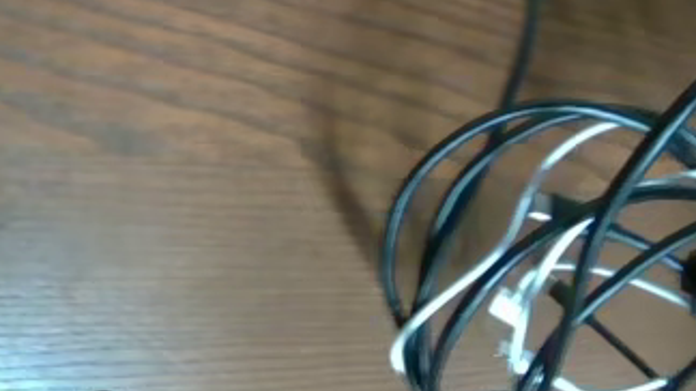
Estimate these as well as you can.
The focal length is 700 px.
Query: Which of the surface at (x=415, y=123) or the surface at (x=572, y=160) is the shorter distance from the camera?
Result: Should be the surface at (x=415, y=123).
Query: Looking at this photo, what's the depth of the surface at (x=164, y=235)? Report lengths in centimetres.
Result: It's roughly 26.5 centimetres from the lens.
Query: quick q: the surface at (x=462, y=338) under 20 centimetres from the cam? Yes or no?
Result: No
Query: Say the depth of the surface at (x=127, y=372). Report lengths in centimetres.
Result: 26.6 centimetres from the camera.
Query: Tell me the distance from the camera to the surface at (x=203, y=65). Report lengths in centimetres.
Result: It's about 26.2 centimetres away.
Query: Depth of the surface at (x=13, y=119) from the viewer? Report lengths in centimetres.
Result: Roughly 23.0 centimetres.
